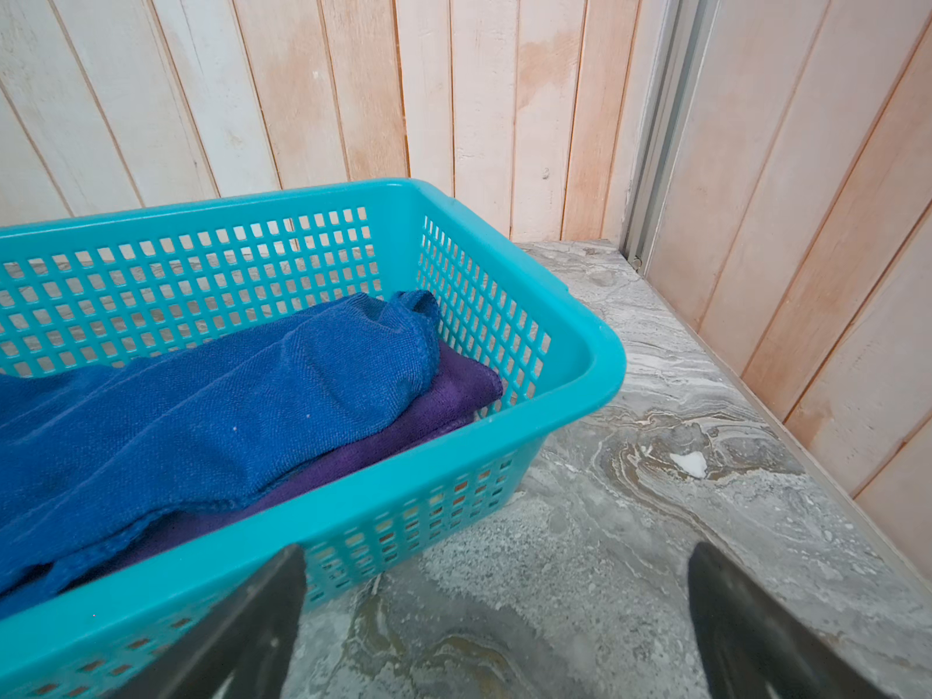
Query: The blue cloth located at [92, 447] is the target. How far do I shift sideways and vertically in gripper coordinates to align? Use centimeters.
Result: 20.2 centimeters to the left, 4.6 centimeters down
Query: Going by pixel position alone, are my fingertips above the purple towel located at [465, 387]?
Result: No
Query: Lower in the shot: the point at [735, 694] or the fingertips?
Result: The point at [735, 694]
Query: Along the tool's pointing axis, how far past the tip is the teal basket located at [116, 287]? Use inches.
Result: 6.9 inches
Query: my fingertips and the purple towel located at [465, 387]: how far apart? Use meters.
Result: 0.127 meters
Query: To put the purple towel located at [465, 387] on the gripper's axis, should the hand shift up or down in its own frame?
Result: Down
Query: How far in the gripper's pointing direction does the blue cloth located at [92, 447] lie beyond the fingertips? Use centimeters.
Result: 9.5 centimeters
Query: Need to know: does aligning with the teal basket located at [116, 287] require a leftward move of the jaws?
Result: Yes
